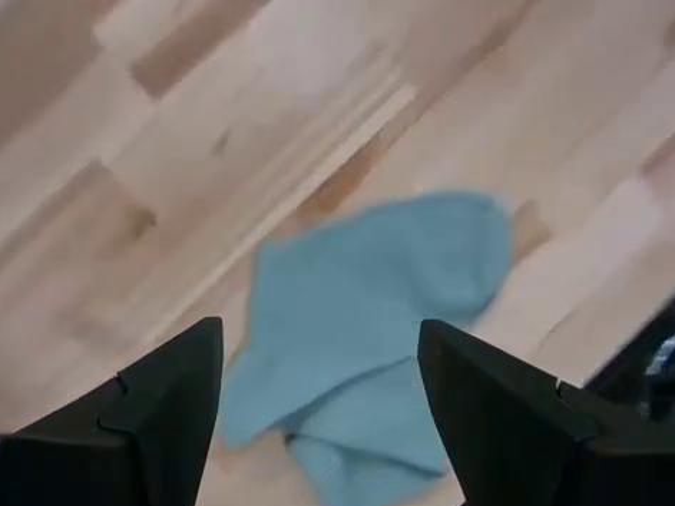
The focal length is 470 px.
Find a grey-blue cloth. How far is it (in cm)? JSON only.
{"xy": [403, 265], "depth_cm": 27.5}
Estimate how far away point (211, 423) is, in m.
0.094
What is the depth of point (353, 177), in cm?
26.7
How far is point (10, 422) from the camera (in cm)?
25.2
